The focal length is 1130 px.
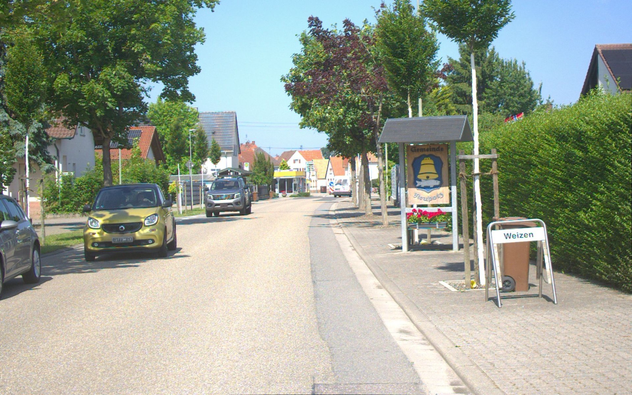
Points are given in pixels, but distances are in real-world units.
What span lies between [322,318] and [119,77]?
27234 millimetres

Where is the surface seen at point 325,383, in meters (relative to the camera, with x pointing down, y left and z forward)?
(1.43, -0.09, 8.54)

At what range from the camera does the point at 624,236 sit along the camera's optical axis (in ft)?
45.3

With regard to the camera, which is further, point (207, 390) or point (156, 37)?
point (156, 37)

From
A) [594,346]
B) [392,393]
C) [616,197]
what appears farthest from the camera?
[616,197]

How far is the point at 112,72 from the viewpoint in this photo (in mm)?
38458

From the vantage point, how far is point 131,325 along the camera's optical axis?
472 inches

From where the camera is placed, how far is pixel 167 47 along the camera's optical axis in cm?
4307

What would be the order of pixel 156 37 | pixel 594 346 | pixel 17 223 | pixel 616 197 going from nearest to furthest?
pixel 594 346, pixel 616 197, pixel 17 223, pixel 156 37

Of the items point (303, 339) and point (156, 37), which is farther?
point (156, 37)

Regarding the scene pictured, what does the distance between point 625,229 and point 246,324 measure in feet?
15.9

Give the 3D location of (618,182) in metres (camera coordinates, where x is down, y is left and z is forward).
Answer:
(-0.13, -3.79, 14.03)

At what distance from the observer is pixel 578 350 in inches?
383

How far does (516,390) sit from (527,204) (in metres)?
11.9

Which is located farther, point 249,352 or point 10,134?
point 10,134

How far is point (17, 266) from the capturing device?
15923mm

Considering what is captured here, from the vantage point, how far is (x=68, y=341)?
10939 millimetres

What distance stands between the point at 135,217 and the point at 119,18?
1883 centimetres

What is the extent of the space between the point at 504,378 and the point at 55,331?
5.13m

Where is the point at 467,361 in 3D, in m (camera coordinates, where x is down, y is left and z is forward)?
(1.38, -1.28, 9.36)

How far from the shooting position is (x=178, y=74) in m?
45.0

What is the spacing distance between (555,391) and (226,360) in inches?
115

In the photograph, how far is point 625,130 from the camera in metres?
13.4
